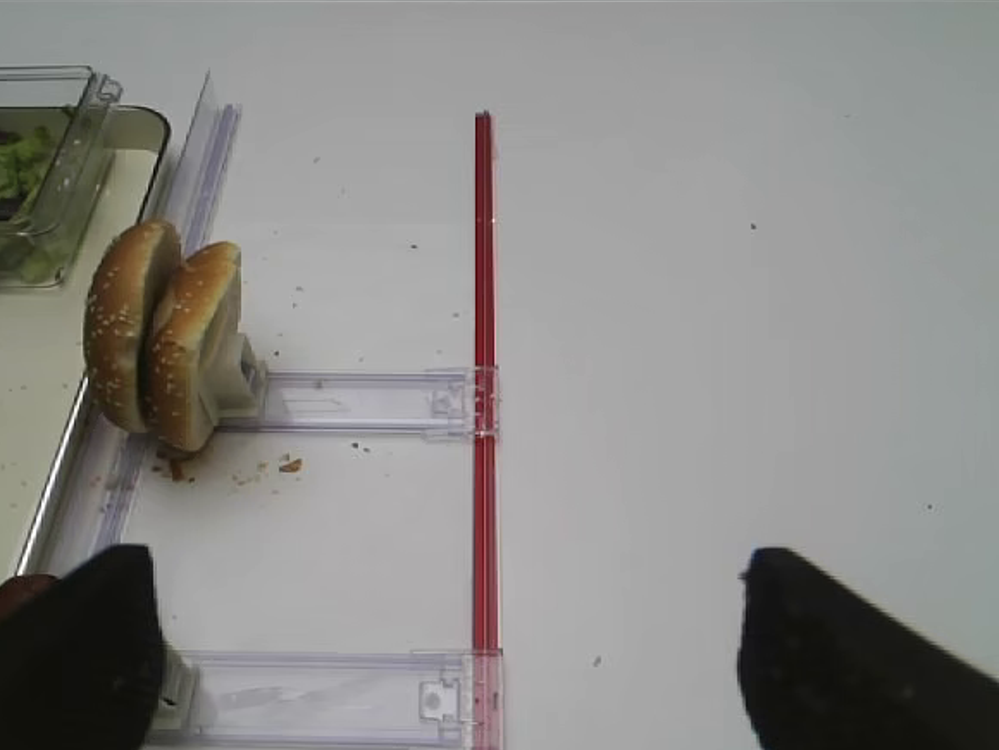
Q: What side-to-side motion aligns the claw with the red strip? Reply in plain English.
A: 1.6 cm right, approximately.
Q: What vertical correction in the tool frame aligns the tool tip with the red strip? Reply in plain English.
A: Nudge it 14.8 cm down.
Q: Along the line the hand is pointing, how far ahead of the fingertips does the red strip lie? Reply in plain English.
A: It's 17.6 cm.
